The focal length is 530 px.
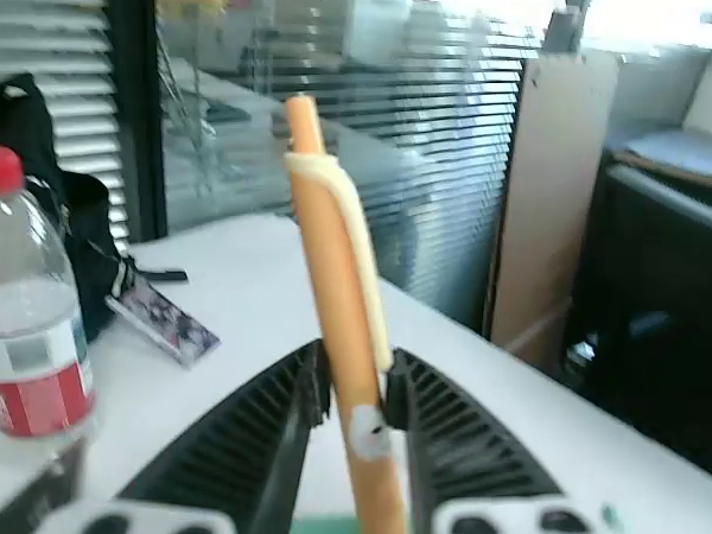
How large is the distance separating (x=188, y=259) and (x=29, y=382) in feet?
1.061

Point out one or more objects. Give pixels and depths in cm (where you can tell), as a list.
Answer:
- water bottle [25, 331]
- pen [341, 368]: 13.1 cm
- black bag [49, 144]: 42.2 cm
- card [163, 319]: 48.7 cm

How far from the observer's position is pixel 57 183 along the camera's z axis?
0.412 meters

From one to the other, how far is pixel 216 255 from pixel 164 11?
27.8 centimetres

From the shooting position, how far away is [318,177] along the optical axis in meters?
0.123

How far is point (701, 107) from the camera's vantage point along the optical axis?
167.7 cm

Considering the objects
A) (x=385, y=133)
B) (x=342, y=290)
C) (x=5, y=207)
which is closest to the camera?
(x=342, y=290)

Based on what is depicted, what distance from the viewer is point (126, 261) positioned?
0.475 meters

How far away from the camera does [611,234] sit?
551mm

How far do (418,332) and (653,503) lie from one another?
0.252m

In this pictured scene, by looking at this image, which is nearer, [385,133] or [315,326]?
[315,326]

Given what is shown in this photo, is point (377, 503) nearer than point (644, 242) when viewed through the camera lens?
Yes

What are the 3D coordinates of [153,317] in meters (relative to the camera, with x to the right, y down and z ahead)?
(-0.181, 0.045, 0.484)

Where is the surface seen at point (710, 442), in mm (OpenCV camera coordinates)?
(367, 181, 544)

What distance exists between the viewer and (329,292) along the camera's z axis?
128mm

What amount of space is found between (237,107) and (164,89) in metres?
0.105

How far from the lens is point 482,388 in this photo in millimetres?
493

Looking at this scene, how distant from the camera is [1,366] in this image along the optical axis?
320 mm
